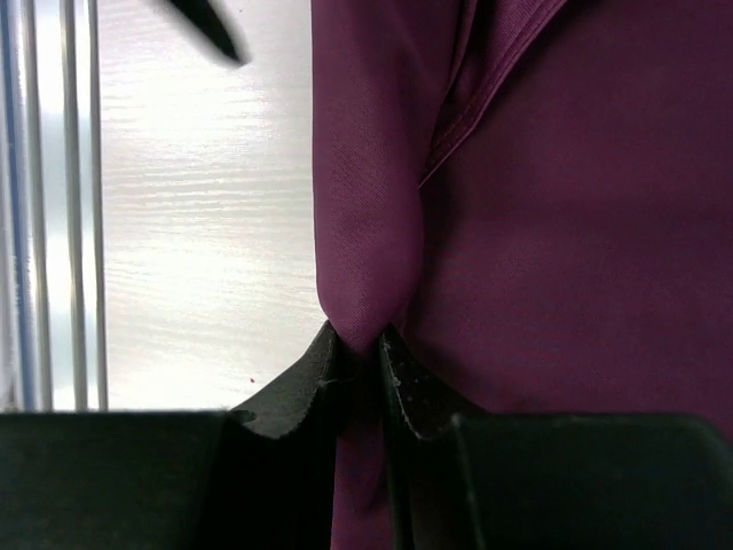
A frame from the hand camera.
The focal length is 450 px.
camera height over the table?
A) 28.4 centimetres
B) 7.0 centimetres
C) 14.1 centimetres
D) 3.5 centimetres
C
